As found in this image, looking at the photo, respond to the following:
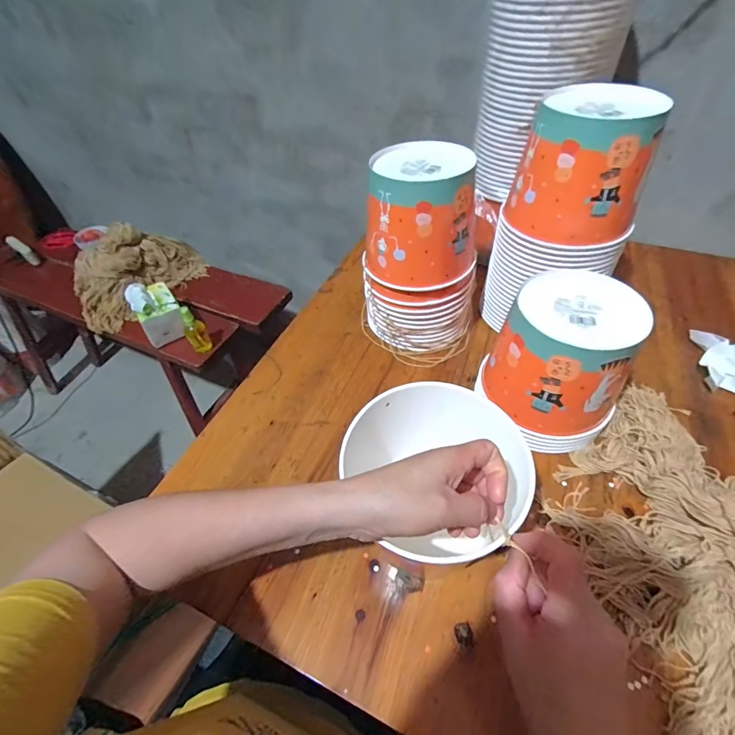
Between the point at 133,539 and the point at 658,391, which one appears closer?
the point at 133,539

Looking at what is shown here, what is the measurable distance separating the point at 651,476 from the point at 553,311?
21.6 cm

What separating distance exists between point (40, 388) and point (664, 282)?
197.0 centimetres

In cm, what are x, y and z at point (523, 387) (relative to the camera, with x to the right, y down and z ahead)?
(17.5, 2.3, 42.4)

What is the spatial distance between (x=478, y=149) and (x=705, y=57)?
0.344 metres

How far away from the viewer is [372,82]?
0.747 metres

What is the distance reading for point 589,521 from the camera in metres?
0.397

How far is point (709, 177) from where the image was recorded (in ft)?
2.112

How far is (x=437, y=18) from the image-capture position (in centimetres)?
62.8

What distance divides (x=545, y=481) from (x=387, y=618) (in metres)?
0.232

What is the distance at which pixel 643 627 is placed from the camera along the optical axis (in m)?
0.341

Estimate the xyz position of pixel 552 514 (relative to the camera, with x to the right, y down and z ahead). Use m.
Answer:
(0.204, 0.163, 0.417)

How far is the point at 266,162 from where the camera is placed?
0.967 m

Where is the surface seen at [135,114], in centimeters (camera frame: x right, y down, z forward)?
(-59.8, -65.3, 97.3)

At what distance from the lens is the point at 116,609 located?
278 mm

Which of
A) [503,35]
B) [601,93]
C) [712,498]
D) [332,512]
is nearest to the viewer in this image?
[332,512]

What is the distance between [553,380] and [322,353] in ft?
1.124

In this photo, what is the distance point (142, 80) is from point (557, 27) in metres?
0.946

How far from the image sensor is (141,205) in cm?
122.3

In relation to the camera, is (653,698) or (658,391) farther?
(658,391)

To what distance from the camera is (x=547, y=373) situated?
394 mm

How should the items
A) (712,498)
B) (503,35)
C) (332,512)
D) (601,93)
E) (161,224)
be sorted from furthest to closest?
(161,224), (503,35), (601,93), (712,498), (332,512)

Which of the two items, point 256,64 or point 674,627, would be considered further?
point 256,64
